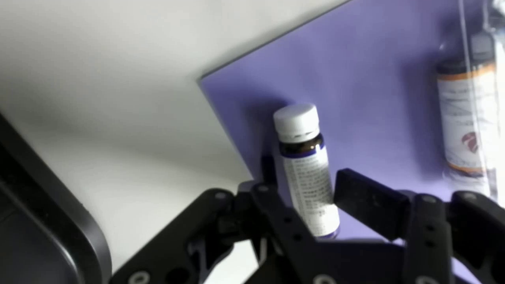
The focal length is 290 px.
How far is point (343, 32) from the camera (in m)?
0.14
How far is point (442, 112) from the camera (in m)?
0.16
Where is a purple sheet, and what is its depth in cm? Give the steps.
Location: (351, 63)
Endpoints: (202, 89), (437, 99)
Size in pixels = sqrt((437 - 202)**2 + (99 - 89)**2) = 235 px
Real size ~ 13.1 cm
Distance = focal length * real size / size in pixels = 290 * 13.1 / 235 = 16.2 cm
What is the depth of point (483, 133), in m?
0.15
